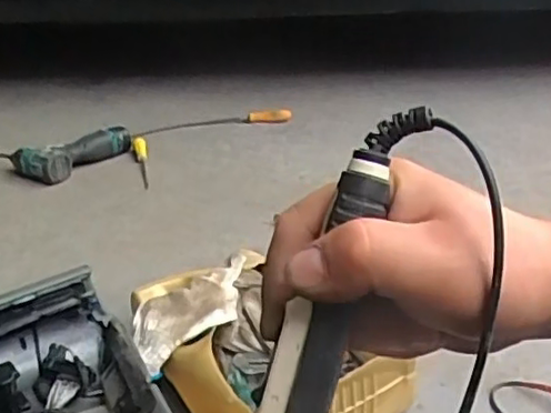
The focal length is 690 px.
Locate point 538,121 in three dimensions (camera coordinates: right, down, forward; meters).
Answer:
(0.574, -0.186, 1.506)

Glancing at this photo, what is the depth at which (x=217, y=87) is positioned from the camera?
5.839 ft

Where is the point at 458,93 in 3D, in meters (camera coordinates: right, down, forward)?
(0.459, -0.283, 1.733)

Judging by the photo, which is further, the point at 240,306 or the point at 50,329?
the point at 240,306

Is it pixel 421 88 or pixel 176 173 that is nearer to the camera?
pixel 176 173

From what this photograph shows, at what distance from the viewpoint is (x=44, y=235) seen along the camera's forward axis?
1.08 meters

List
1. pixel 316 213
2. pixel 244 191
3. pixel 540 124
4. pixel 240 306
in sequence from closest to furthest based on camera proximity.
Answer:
pixel 316 213, pixel 240 306, pixel 244 191, pixel 540 124

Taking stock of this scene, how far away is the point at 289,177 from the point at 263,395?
1.01m

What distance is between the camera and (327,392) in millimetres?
243

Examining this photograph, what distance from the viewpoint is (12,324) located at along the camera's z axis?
1.562ft

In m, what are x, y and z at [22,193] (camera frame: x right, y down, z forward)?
(-0.442, -0.022, 1.213)

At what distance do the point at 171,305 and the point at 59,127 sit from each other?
95.9cm

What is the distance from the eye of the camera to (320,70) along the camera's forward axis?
1.79 meters

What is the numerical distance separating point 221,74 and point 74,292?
1.42 metres

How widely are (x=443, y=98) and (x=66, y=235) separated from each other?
103.5 centimetres

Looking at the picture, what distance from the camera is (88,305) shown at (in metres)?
0.51

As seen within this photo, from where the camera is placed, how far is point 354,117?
1.52 metres

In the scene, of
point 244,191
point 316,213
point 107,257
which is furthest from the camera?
point 244,191

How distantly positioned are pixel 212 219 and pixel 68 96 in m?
0.81

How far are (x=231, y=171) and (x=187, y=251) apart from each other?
0.29 meters

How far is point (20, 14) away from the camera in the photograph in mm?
1631

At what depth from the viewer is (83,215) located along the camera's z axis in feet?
3.68

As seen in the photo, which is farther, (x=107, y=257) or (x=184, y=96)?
(x=184, y=96)
